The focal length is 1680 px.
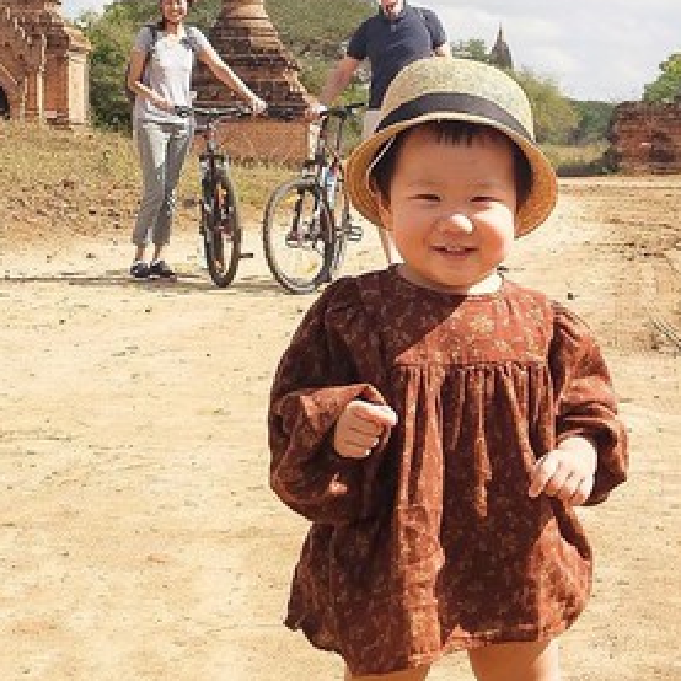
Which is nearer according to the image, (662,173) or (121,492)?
(121,492)

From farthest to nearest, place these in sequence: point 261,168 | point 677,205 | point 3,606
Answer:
point 261,168 > point 677,205 > point 3,606

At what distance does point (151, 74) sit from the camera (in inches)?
400

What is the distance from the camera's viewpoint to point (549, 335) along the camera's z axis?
8.48 ft

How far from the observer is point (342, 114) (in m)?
10.3

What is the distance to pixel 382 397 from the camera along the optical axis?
2490 millimetres

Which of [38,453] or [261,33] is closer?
[38,453]

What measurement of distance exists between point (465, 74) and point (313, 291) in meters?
7.57

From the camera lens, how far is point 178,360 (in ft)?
23.8

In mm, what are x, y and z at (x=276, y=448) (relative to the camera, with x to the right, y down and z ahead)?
(-93, 158, 2503)

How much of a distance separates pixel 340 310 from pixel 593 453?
441 millimetres

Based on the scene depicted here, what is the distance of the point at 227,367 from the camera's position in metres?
7.07

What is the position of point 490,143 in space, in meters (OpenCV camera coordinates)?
(0.23, -0.30, 2.57)

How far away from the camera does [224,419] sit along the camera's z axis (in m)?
5.94

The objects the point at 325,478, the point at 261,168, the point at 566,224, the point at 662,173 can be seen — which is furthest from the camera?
the point at 662,173

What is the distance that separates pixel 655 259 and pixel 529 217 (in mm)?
10530

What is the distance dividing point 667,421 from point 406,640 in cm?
367

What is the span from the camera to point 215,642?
3686 millimetres

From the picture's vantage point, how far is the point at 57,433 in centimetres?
568

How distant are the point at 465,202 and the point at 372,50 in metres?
6.14

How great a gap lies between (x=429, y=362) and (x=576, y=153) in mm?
50549

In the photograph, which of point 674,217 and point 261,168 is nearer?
point 674,217

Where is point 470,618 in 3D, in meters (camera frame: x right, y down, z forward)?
(0.20, 0.41, 2.52)
